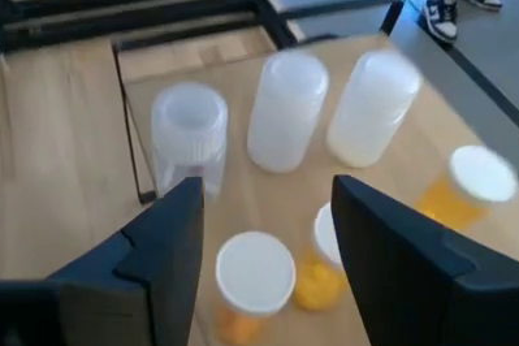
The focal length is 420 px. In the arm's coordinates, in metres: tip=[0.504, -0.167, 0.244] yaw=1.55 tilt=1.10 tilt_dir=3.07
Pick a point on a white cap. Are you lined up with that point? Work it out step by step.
White cap: at (254, 262)
Going straight down, the gripper lands at: (257, 253)
Error right in the picture ≈ -0.001 m
Error up in the picture ≈ -0.002 m
Picture right, in the arm's axes = (cos(yaw), sin(yaw)) = (cos(1.55), sin(1.55)) = (0.021, 1.000)
Picture up, in the arm's axes = (-sin(yaw), cos(yaw)) = (-1.000, 0.021)
Move = error right * picture right + error up * picture up = -0.001 * (0.021, 1.000) + (-0.002) * (-1.000, 0.021) = (0.002, -0.001) m
Target = tip + move = (0.504, -0.167) + (0.002, -0.001) = (0.506, -0.168) m
Length of the move = sqrt(0.002^2 + (-0.001)^2) = 0.002 m
Lined up (within 0.02 m)? 0.002 < 0.02, so yes
